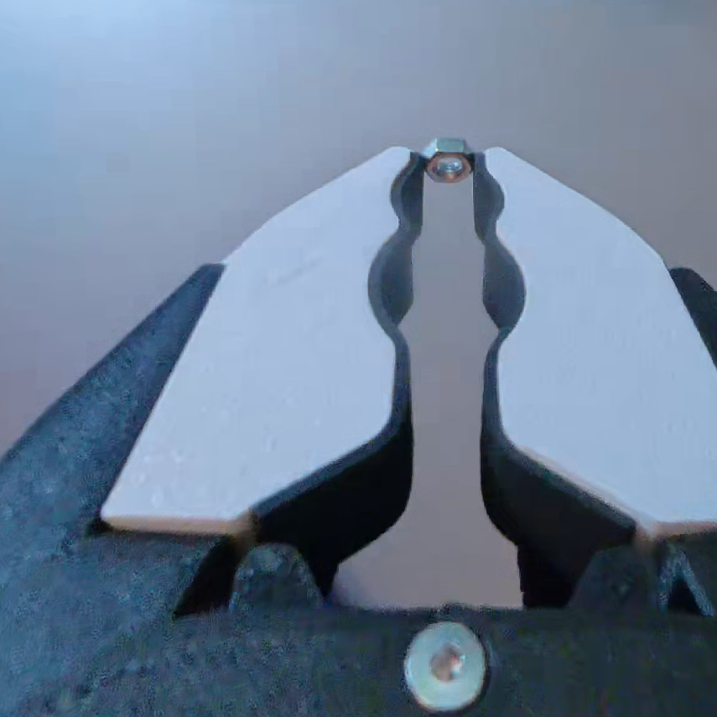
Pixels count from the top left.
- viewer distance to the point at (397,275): 0.10 metres
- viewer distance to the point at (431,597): 0.36 metres
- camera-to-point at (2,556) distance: 0.07 metres
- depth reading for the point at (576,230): 0.10 metres
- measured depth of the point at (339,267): 0.10 metres
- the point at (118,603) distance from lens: 0.07 metres
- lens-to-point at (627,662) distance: 0.05 metres
